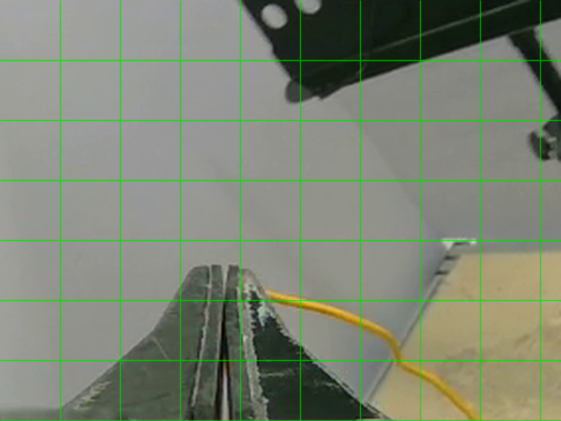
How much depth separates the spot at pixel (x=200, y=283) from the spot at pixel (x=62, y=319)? Roughly 708 mm farther from the camera.
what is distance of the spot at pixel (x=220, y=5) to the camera About 991 mm from the camera.
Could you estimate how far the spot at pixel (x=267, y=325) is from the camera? It's roughly 111 mm from the lens.
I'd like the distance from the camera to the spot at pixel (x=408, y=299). Estimated at 1157 mm.
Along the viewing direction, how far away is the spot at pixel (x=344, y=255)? About 1090 mm.
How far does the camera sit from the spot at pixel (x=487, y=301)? The spot at pixel (x=487, y=301) sits about 1028 mm away.
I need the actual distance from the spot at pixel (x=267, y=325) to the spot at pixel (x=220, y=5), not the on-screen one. It comes to 926 mm.
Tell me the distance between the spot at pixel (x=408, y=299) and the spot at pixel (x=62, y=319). Around 530 mm, point to point.
